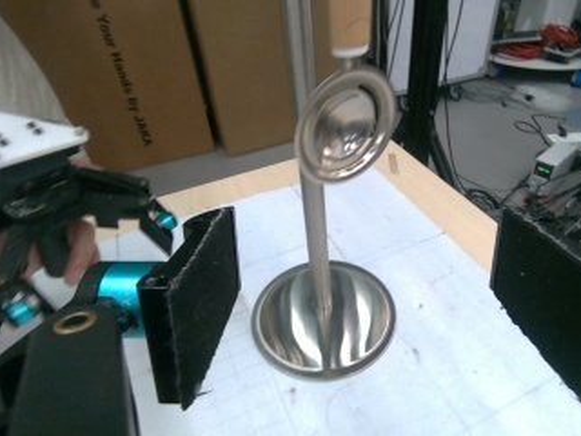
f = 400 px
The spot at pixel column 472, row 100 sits 2184 millimeters from the camera.
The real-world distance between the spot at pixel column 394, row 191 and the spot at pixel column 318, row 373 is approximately 297 millimeters.
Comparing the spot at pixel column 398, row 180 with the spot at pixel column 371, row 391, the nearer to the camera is the spot at pixel column 371, row 391.
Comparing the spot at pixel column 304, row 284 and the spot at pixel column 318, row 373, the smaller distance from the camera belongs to the spot at pixel column 318, row 373.
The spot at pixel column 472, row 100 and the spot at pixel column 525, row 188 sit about 869 millimeters from each other.
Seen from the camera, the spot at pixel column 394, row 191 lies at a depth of 557 millimeters.
